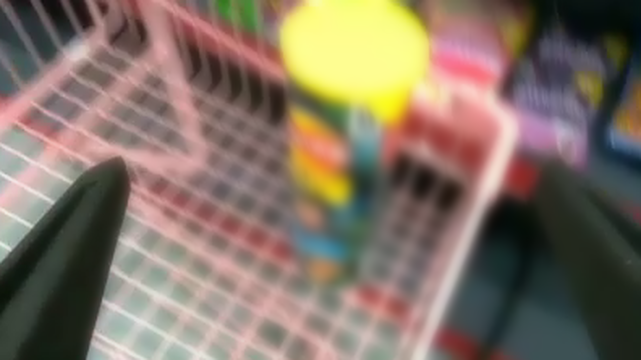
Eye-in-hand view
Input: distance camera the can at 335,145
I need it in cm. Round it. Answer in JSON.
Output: {"result_cm": 28}
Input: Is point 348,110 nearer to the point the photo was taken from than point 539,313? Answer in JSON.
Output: {"result": true}
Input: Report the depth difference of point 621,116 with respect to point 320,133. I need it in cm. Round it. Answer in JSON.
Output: {"result_cm": 41}
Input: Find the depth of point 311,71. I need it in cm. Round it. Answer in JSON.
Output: {"result_cm": 26}
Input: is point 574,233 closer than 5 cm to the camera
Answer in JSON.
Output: {"result": false}
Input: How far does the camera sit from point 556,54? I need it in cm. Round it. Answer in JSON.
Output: {"result_cm": 75}
